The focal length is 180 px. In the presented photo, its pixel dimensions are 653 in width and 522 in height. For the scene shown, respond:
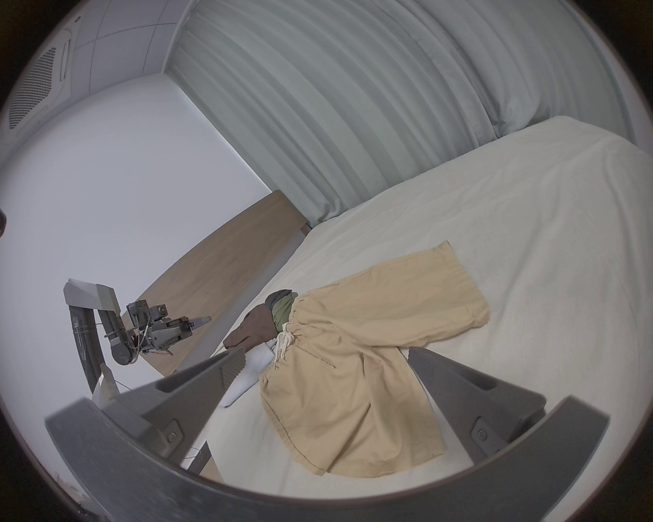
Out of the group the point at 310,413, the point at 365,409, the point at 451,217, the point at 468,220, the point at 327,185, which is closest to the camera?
the point at 365,409

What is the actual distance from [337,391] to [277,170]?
1.46 meters

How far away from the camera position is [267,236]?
49.94 inches

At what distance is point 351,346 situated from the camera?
30.8cm

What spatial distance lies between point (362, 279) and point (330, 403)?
306 mm

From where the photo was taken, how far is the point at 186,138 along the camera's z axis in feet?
3.30

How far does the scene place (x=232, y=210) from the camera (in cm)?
119.8

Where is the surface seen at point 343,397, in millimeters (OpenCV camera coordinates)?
(29, 215, 236)

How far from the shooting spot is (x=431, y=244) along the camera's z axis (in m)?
0.40

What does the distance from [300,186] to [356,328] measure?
1.30 meters

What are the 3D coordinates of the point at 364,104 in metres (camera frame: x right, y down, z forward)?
(0.226, -0.901, 0.786)

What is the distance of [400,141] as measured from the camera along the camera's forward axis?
2.835 ft

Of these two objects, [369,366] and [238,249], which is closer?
[369,366]

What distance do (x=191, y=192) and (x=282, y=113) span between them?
840 millimetres

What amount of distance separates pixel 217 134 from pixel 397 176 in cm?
154.6

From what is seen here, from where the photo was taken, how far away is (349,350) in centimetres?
30.4

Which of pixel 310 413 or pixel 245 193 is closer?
pixel 310 413

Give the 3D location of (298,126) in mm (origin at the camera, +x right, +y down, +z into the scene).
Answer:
(-184, -934, 1026)

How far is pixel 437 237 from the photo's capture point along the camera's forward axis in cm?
39.9

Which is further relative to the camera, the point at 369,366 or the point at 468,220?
the point at 468,220

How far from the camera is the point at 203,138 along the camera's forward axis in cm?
110.9

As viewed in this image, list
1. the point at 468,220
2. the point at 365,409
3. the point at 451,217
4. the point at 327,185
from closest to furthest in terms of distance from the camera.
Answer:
the point at 365,409 → the point at 468,220 → the point at 451,217 → the point at 327,185

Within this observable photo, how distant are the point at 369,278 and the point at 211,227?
3.687 feet
